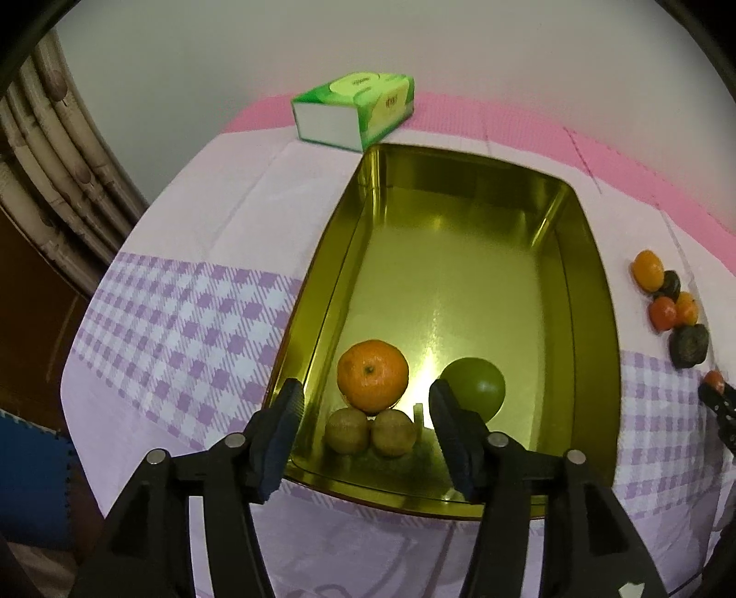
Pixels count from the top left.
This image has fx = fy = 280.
* **the orange at (373, 375) camera range:** 13.7 cm
* **depth reading for the gold tin at (594, 295):** 14.1 cm
* **depth gap the surface at (345, 301) vs the green fruit at (476, 389):** 6.4 cm
* **the orange at (373, 375) to the surface at (443, 196) dist:** 17.6 cm
